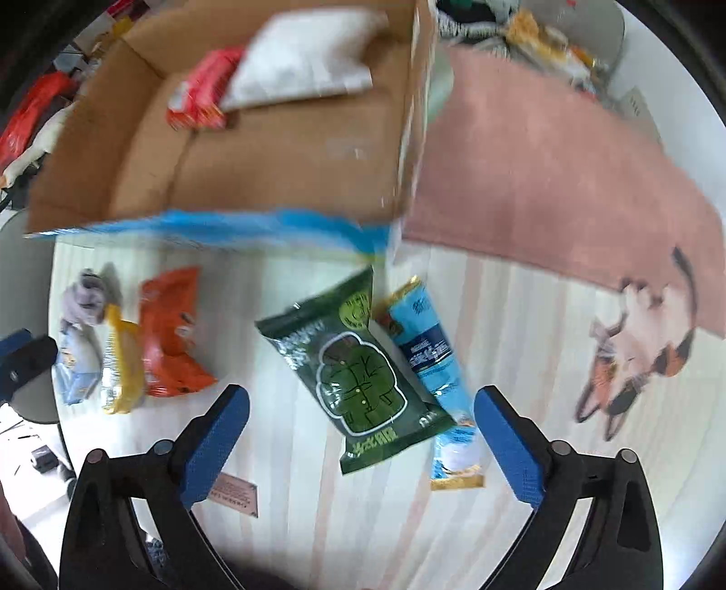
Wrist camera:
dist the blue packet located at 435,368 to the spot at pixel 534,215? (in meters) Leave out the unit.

0.142

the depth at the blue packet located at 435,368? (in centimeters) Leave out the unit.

18.2

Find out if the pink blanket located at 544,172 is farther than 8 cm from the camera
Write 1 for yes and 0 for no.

1

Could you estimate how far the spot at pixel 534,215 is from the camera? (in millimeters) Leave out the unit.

181

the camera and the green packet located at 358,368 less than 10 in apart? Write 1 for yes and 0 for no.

1

